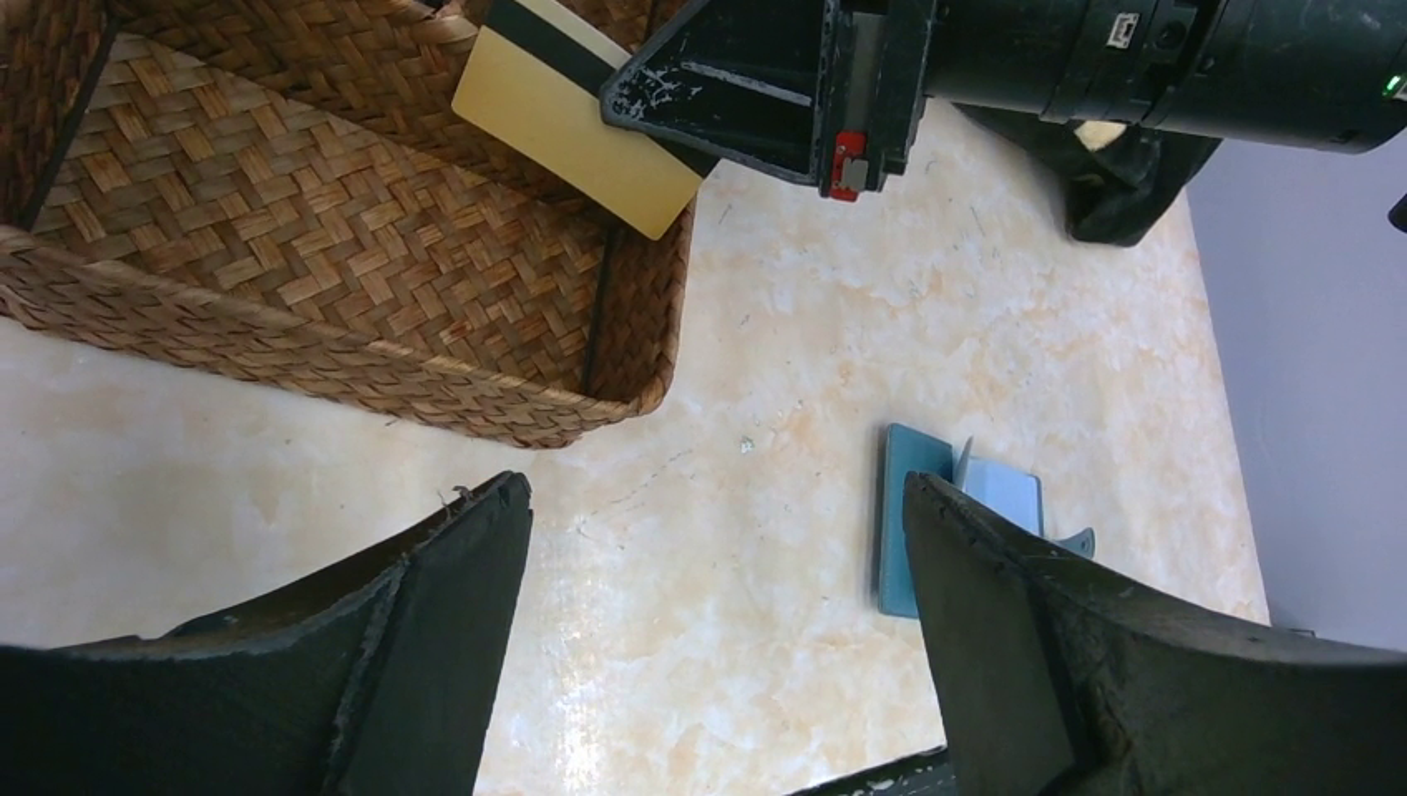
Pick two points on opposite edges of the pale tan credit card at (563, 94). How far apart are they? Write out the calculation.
True span: about 8.3 cm
Edge pixels: (477, 39), (700, 183)
Span in pixels = sqrt((700 - 477)^2 + (183 - 39)^2) = 265 px
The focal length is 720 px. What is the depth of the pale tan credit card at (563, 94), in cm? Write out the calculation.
Depth = focal length * true span / span in pixels = 720 * 8.3 / 265 = 22.6 cm
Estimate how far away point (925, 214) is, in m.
0.474
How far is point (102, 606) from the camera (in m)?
0.211
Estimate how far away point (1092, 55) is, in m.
0.165
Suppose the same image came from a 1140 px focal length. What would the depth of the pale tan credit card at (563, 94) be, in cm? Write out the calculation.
Depth = focal length * true span / span in pixels = 1140 * 8.3 / 265 = 35.7 cm
